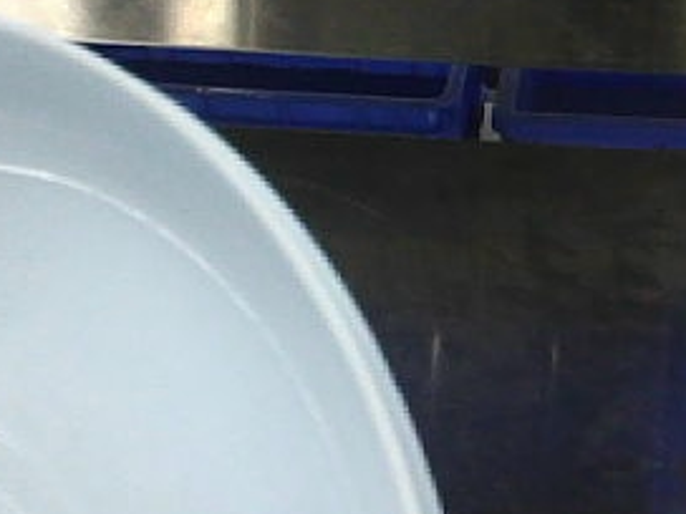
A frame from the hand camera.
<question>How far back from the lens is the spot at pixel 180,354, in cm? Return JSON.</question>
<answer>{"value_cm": 15.9}</answer>
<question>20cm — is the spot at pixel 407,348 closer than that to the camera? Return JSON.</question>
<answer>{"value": false}</answer>
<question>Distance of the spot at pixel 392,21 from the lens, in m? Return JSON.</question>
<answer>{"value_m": 0.508}</answer>
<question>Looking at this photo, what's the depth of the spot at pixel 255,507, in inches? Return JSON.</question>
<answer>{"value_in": 6.0}</answer>
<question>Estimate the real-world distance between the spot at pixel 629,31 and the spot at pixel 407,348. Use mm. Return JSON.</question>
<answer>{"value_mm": 159}</answer>
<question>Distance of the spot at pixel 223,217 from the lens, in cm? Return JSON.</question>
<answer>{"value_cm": 14.5}</answer>
